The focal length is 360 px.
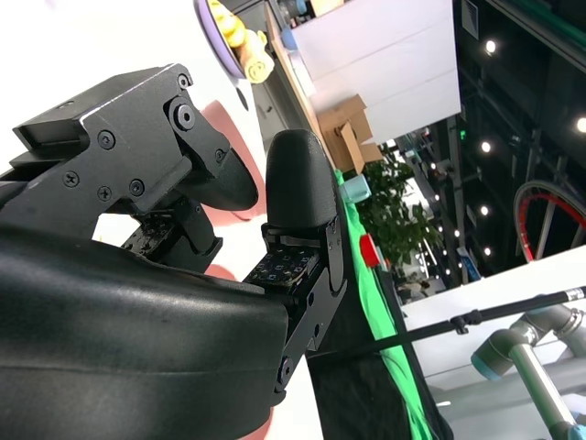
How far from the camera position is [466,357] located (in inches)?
77.65

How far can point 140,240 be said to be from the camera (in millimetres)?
126

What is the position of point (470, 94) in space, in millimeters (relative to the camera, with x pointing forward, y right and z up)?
(4188, 2044, 1492)

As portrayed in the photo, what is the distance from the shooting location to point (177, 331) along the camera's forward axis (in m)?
0.068

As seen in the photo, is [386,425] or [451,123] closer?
[386,425]

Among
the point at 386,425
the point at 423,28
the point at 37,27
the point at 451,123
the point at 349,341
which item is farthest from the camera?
the point at 451,123

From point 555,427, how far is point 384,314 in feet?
1.969

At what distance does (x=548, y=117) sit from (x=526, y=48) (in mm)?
658

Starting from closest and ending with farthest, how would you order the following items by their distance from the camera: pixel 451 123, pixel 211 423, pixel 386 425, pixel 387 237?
pixel 211 423, pixel 386 425, pixel 387 237, pixel 451 123

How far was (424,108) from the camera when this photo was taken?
238.8 centimetres

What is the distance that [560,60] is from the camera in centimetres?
289.8

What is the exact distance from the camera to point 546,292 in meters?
1.759

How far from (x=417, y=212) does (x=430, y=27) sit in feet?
7.050

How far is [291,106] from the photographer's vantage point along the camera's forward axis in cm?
193.1

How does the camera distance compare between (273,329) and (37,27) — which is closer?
(273,329)

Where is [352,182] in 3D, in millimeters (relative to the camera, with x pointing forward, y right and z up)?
(1157, 181, 126)

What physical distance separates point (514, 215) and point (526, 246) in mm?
388

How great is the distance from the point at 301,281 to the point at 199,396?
54 millimetres

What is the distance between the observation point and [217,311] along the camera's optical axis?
0.076 meters

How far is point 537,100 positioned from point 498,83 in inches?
19.65

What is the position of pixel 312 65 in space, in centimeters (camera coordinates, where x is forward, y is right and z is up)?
(204.4, 9.8, 89.1)

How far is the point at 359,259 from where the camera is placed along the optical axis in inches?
40.18

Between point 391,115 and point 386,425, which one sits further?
point 391,115
